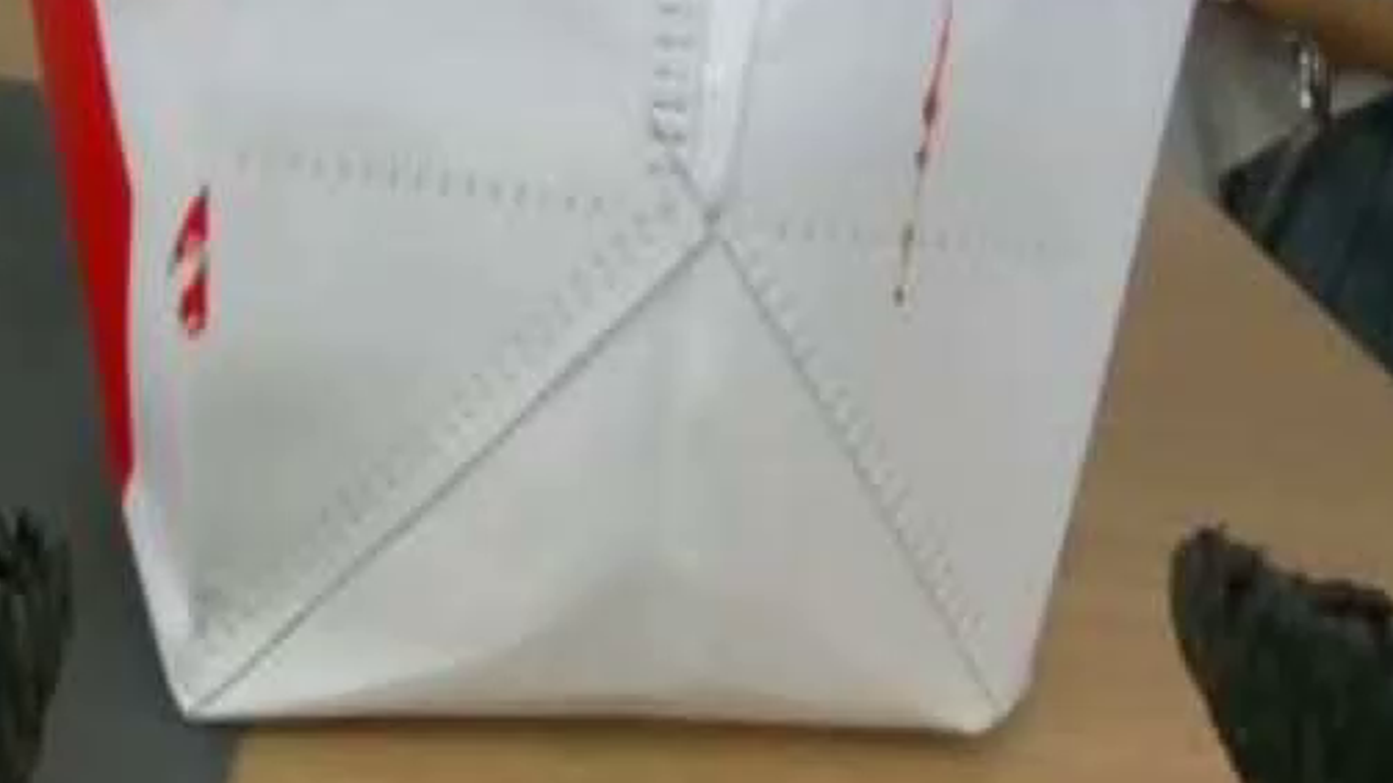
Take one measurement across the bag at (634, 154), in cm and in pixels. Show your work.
True span ≈ 23.2 cm
Edges: (65, 154), (1156, 154)
Span in pixels = 1156 - 65 = 1091 px
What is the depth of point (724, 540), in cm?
29.0
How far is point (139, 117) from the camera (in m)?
0.269
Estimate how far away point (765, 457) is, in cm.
28.6
